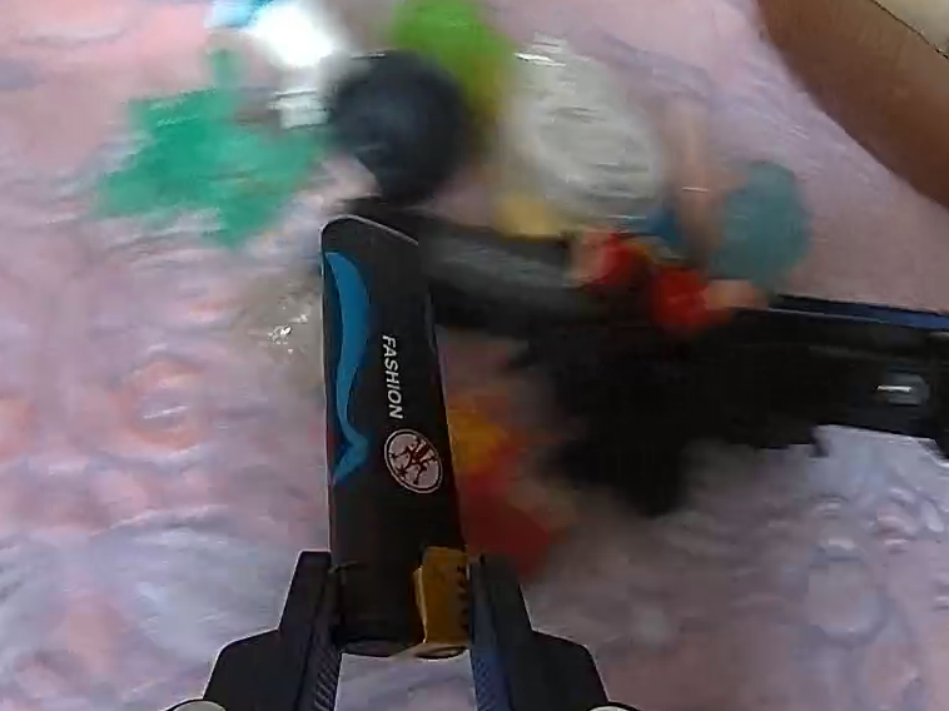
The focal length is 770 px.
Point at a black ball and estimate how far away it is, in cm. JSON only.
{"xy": [397, 110], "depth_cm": 16.8}
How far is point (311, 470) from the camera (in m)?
0.141
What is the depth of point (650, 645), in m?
0.133
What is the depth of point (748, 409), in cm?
12.7
